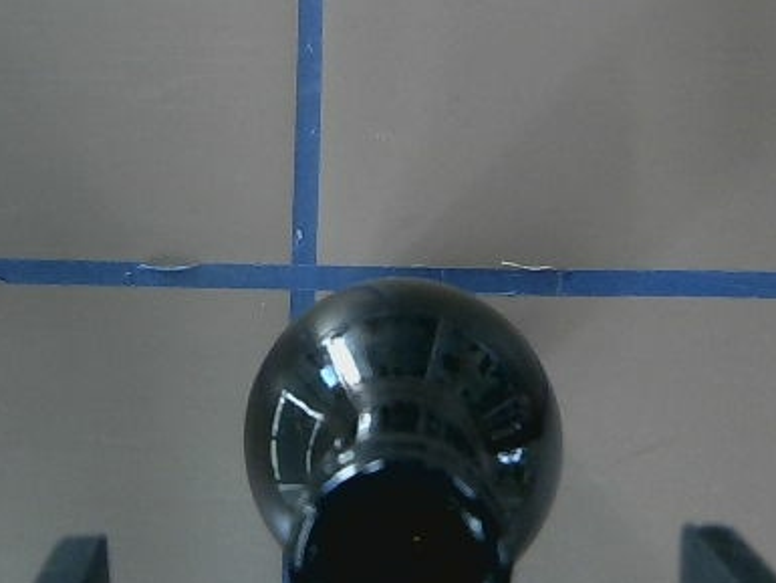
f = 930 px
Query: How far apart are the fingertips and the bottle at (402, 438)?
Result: 1.9 centimetres
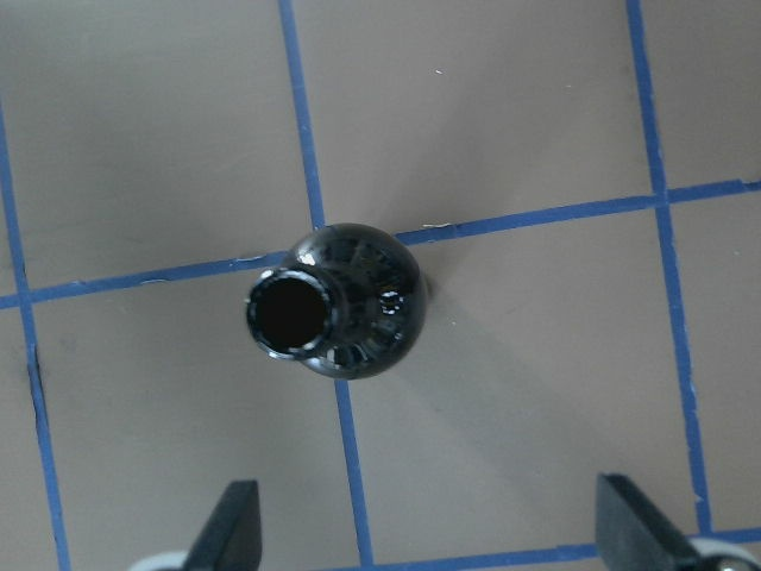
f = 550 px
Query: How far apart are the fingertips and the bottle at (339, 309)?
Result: 5.8 centimetres
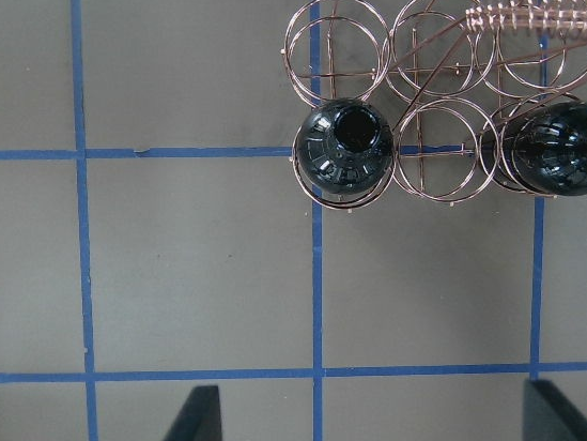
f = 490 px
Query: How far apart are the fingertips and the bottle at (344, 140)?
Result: 14.3 centimetres
